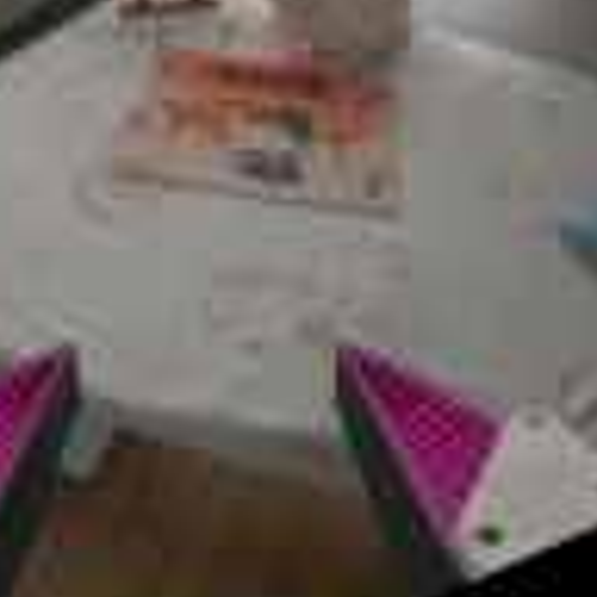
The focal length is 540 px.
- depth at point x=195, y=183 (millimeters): 453
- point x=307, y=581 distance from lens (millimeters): 991
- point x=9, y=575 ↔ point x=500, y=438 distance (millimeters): 102
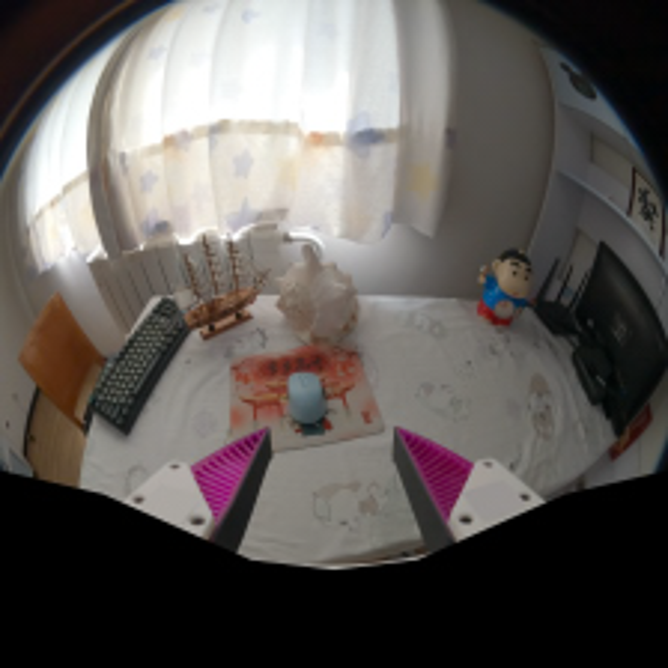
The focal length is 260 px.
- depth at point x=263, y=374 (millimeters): 486
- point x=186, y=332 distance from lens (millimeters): 529
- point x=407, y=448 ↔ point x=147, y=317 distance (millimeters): 633
